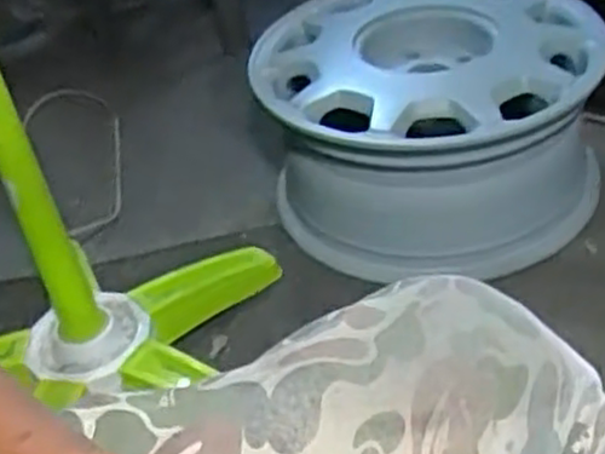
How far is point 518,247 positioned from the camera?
3.256ft

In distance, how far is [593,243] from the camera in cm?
100.8

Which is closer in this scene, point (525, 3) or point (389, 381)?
point (389, 381)

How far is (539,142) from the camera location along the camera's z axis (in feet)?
2.955

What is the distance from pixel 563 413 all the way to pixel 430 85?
0.699 m

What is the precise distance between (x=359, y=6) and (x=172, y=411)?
0.910 meters

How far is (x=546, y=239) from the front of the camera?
3.228 feet

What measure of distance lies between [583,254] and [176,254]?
0.511 meters

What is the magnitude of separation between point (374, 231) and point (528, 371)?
2.342 feet

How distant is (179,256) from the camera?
3.619ft

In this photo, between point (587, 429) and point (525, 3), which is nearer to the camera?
point (587, 429)

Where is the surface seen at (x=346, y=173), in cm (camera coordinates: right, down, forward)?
(5.4, -6.4, 101.9)

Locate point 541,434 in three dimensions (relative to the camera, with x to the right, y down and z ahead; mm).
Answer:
(99, 86, 344)

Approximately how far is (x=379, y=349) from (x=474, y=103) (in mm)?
625

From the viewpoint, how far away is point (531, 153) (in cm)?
91.0

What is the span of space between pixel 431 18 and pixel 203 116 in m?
0.477

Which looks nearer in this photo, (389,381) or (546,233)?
(389,381)

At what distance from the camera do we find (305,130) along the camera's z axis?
0.979 m

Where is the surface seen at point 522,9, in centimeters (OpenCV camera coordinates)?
(28.5, -28.3, 108.3)

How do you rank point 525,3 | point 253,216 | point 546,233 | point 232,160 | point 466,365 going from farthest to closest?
point 232,160, point 253,216, point 525,3, point 546,233, point 466,365

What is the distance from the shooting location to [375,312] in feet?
1.235

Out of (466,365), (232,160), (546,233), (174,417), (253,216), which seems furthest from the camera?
(232,160)

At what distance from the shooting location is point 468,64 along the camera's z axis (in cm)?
106.5
